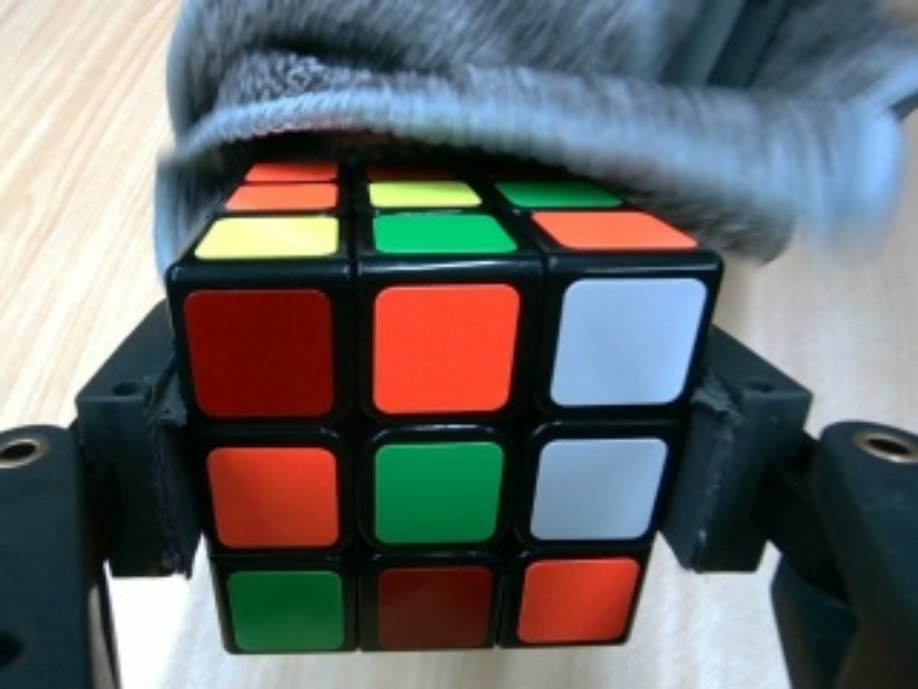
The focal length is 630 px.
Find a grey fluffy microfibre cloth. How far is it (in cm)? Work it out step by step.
Position in the image: (813, 136)
Opposite edges: (176, 133), (899, 133)
Size in the image = 899 - 176 = 723 px
Physical size ≈ 13.9 cm
Distance = focal length * physical size / size in the image = 630 * 13.9 / 723 = 12.1 cm
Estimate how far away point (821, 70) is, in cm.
12.4
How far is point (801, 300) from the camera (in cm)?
18.6
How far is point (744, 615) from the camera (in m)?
0.148
